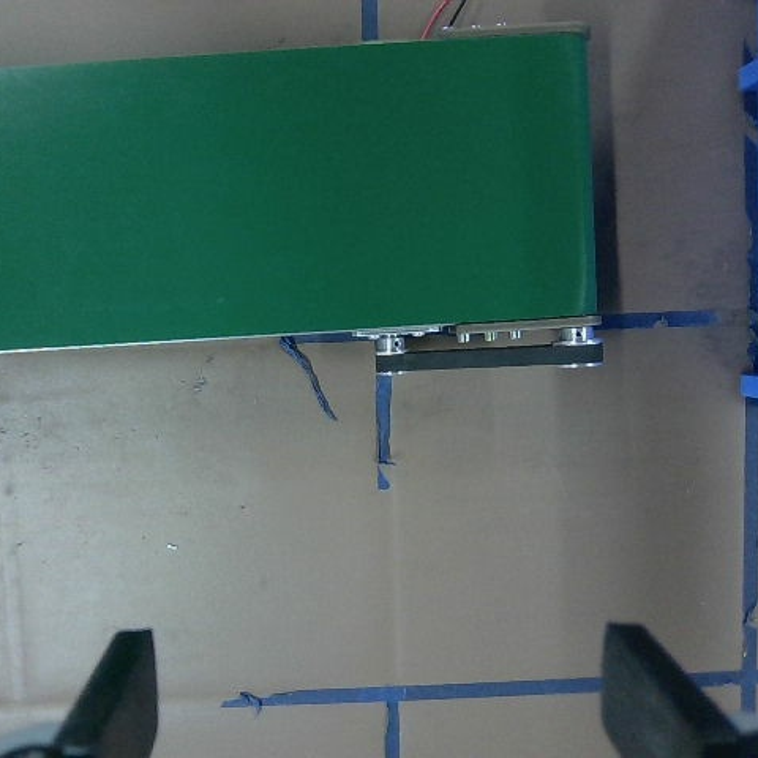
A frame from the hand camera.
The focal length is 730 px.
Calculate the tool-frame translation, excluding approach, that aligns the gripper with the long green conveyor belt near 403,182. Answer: Right: 3.2 cm, then up: 13.6 cm
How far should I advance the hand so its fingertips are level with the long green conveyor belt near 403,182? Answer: 24.9 cm
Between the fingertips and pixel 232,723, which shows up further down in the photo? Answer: Pixel 232,723
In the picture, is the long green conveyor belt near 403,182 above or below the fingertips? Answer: Above
